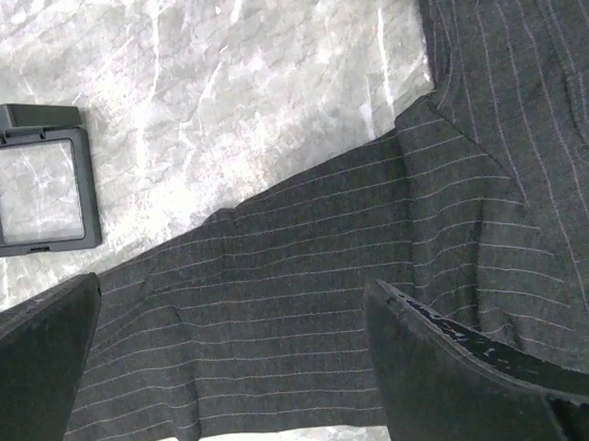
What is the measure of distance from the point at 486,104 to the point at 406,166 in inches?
2.06

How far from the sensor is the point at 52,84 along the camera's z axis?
0.837 feet

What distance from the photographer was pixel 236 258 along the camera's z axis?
258 millimetres

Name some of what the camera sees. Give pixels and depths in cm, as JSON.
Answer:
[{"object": "marble tabletop", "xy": [223, 71], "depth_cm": 25.5}, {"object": "garment", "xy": [566, 135], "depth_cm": 23.9}, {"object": "small black hinged case", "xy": [34, 188], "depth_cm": 25.9}]

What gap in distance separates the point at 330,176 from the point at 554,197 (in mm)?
112

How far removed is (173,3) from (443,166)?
0.560 feet

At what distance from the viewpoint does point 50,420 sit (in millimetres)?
109

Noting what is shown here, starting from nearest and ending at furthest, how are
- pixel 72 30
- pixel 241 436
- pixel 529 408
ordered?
pixel 529 408
pixel 72 30
pixel 241 436

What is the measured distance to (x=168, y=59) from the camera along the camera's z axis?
10.02 inches

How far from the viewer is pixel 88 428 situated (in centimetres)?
27.0

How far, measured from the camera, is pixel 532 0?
0.247m

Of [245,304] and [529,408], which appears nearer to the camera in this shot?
[529,408]

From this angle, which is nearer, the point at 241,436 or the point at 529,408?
the point at 529,408

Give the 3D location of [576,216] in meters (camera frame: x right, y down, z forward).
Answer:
(0.141, -0.002, 0.245)

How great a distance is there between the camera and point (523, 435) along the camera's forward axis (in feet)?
0.218

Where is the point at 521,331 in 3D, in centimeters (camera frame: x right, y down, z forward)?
(12.2, 6.0, 26.0)

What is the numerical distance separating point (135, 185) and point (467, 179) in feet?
0.603

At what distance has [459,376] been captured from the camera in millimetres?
86
